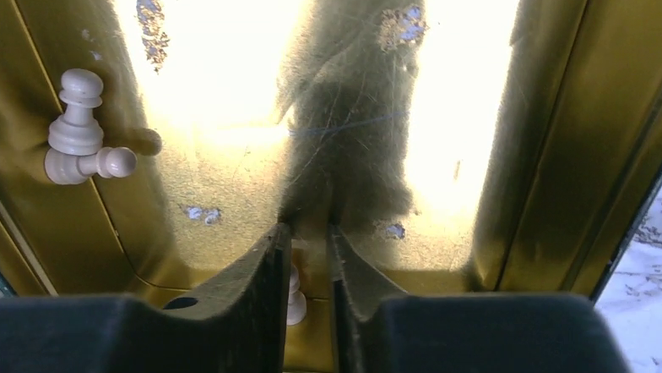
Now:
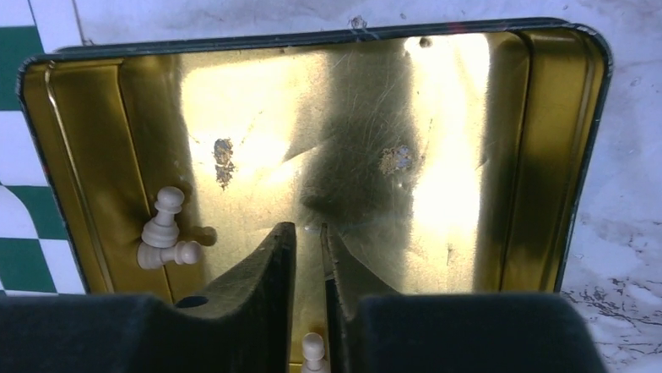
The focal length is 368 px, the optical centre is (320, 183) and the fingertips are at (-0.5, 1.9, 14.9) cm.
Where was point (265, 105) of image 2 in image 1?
out of view
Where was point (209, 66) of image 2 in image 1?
out of view
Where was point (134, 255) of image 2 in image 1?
[41, 165]
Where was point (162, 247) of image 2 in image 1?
[80, 154]
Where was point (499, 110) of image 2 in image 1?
out of view
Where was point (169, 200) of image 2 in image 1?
[79, 88]
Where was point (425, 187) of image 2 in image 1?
[438, 71]
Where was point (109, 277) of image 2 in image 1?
out of view
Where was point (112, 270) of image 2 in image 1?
[7, 187]
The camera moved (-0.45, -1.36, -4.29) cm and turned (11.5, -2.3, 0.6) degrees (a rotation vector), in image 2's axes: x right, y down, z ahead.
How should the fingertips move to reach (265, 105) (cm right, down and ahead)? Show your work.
In image 1: out of view, so can't triangulate
Estimated depth ≈ 15.5 cm
Right of the camera = (x − centre x) × depth ÷ focal length = (265 − 320) × 15.5 ÷ 368 = -2.3 cm
Down from the camera = (y − centre y) × depth ÷ focal length = (105 − 183) × 15.5 ÷ 368 = -3.3 cm
From the fingertips = (right, down, depth) − fingertips = (-2.3, -3.3, 15.5) − (-0.5, 1.9, 14.9) = (-1.8, -5.2, 0.6) cm
Is that point where the fingertips would close? no
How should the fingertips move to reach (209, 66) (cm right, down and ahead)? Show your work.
In image 1: out of view, so can't triangulate
Estimated depth ≈ 15.3 cm
Right of the camera = (x − centre x) × depth ÷ focal length = (209 − 320) × 15.3 ÷ 368 = -4.6 cm
Down from the camera = (y − centre y) × depth ÷ focal length = (66 − 183) × 15.3 ÷ 368 = -4.9 cm
From the fingertips = (right, down, depth) − fingertips = (-4.6, -4.9, 15.3) − (-0.5, 1.9, 14.9) = (-4.1, -6.8, 0.4) cm
Is that point where the fingertips would close? no
